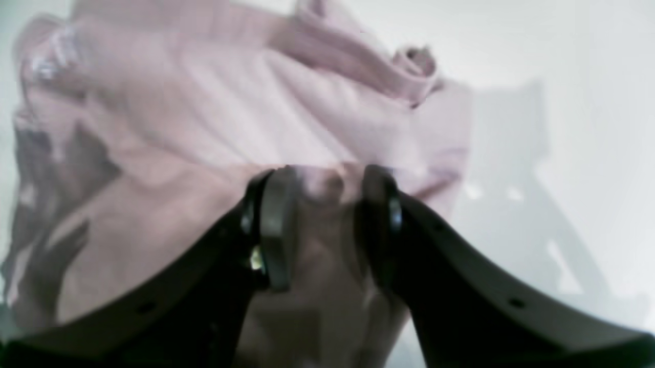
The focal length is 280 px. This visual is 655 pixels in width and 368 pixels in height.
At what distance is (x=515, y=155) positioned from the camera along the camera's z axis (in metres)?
0.12

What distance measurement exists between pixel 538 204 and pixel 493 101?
1.97 inches

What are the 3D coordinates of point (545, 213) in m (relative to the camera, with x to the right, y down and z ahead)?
(0.091, 0.012, 0.116)

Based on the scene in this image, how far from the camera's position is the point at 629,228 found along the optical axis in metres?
0.11

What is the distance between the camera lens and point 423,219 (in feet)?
0.26

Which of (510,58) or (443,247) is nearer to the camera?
(443,247)

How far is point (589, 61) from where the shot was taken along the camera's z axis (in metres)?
0.12

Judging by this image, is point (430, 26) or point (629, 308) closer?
point (629, 308)

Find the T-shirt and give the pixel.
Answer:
[205,102]

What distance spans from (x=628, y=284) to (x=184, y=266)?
0.499ft

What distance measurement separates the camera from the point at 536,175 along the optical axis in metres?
0.12

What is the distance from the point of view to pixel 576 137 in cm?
11.6

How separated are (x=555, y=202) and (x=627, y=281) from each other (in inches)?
1.44

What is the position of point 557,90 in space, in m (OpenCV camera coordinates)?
(0.100, -0.041, 0.121)

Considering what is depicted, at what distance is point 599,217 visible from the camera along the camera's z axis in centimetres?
11.0

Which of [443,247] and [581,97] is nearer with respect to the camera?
[443,247]

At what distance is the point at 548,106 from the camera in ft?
0.40

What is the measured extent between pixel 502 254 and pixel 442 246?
0.07 meters
